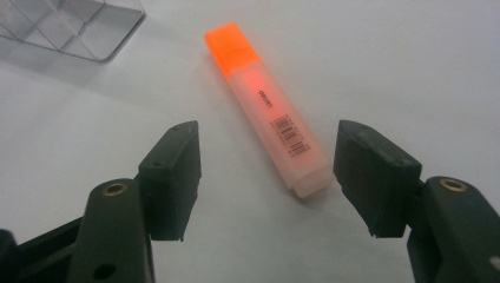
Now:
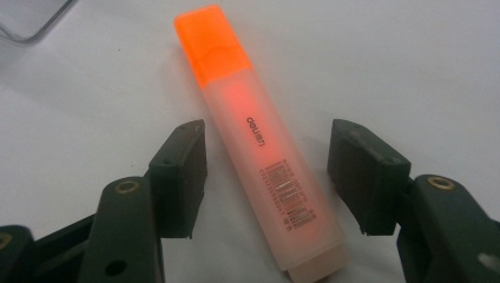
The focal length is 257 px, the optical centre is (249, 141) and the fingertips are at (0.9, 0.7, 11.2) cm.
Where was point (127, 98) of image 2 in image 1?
[173, 91]
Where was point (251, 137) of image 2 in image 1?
[262, 103]
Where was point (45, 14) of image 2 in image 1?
[115, 43]
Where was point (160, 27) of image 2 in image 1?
[194, 43]
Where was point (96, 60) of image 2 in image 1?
[150, 69]
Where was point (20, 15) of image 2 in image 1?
[99, 45]
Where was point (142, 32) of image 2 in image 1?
[181, 47]
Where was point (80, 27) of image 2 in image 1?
[138, 48]
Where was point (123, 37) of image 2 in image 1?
[168, 52]
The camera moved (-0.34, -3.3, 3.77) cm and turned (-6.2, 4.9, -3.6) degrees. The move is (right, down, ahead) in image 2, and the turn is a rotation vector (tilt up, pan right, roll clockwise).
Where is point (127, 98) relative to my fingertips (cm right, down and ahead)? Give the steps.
Match in image 1: (173, 91)
Lens distortion: small
Corrected for the turn = (173, 91) rotated by (6.2, -4.9, 3.6) degrees = (150, 54)
Parallax in y = 54 - 98 = -44 px
Pixels from centre = 54 - 141 = -87 px
Depth = (focal length * move down - pixels from centre * move ahead) / parallax = (257 * (-3.3) - (-87) * 3.77) / (-44) = (-848.1 - (-327.99)) / (-44) = -520.11 / (-44) = 11.8 cm
Right of the camera = (x - centre x) * depth / focal length = (127 - 249) * 11.8 / 257 = -5.6 cm
Down from the camera = (y - centre y) * depth / focal length = (98 - 141) * 11.8 / 257 = -2.0 cm
Offset = (right, down, depth) - fingertips = (-5.6, -2.0, 11.8) - (0.9, 0.7, 11.2) = (-6.5, -2.7, 0.6) cm
Between the fingers? no
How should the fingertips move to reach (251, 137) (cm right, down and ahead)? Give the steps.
Match in image 1: (262, 103)
Lens distortion: small
Corrected for the turn = (262, 103) rotated by (6.2, -4.9, 3.6) degrees = (243, 74)
Parallax in y = 74 - 137 = -63 px
Pixels from centre = 74 - 141 = -67 px
Depth = (focal length * move down - pixels from centre * move ahead) / parallax = (257 * (-3.3) - (-67) * 3.77) / (-63) = (-848.1 - (-252.59)) / (-63) = -595.51 / (-63) = 9.5 cm
Right of the camera = (x - centre x) * depth / focal length = (251 - 249) * 9.5 / 257 = 0.1 cm
Down from the camera = (y - centre y) * depth / focal length = (137 - 141) * 9.5 / 257 = -0.1 cm
Offset = (right, down, depth) - fingertips = (0.1, -0.1, 9.5) - (0.9, 0.7, 11.2) = (-0.8, -0.8, -1.7) cm
Between the fingers? maybe
